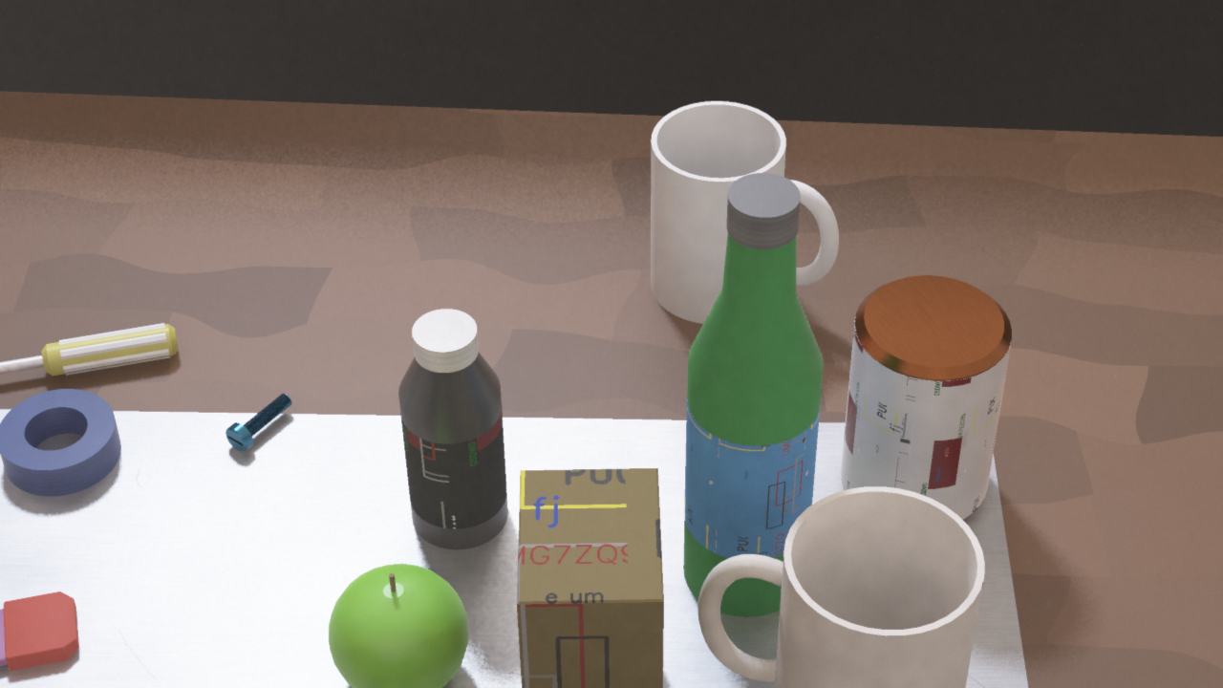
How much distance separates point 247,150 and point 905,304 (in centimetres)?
47.1

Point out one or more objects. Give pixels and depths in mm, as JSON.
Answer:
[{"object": "bottle", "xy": [751, 399], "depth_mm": 886}, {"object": "mug", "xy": [864, 583], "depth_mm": 922}]

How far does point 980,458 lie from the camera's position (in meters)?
0.995

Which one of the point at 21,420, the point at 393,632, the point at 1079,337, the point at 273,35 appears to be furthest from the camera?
the point at 273,35

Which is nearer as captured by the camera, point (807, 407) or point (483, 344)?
point (807, 407)

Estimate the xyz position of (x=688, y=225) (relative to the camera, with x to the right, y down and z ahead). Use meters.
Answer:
(0.041, -0.063, 1.095)

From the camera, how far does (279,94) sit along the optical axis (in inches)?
59.78

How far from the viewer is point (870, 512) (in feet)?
2.923

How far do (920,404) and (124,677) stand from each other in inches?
15.43

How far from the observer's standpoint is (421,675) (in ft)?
2.988

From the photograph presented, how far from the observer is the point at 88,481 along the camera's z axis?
1.044 metres

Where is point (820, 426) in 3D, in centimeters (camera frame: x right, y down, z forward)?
(10.9, 4.3, 107.5)

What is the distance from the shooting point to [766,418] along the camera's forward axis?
891 millimetres

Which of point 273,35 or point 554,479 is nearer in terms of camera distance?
point 554,479

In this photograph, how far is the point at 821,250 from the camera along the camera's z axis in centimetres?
110.4

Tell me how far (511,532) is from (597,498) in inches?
6.46

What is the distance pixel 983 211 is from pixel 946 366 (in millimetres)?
285

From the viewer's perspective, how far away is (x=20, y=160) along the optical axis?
1.256 meters
